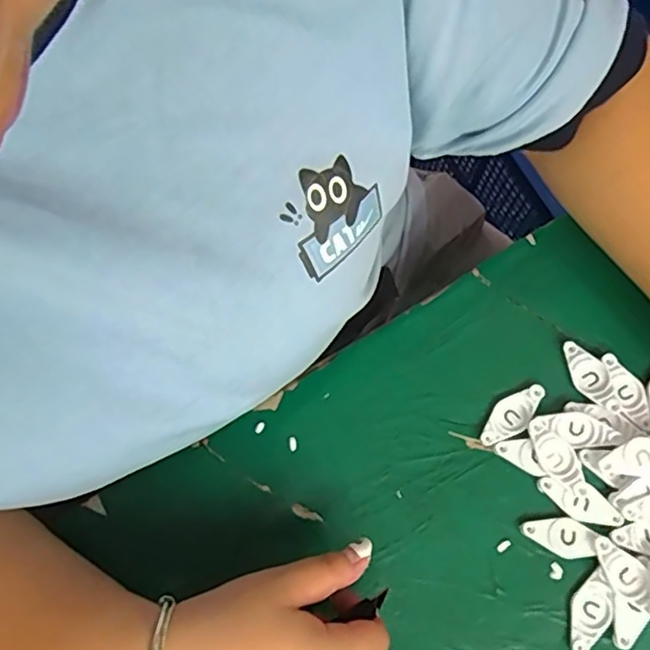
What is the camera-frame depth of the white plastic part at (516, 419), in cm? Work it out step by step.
Edges: (481, 443), (542, 387)
Real span across the line of sight ≈ 5.5 cm
Span in the image = √((542 − 481)² + (443 − 387)²) = 83 px
Focal length ≈ 610 px
Distance = focal length × real span / span in the image = 610 × 5.5 / 83 = 40.4 cm
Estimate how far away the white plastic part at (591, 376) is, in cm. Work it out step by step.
Edges: (565, 342), (616, 412)
Real span across the line of sight ≈ 5.9 cm
Span in the image = √((616 − 565)² + (412 − 342)²) = 87 px
Distance = focal length × real span / span in the image = 610 × 5.9 / 87 = 41.4 cm
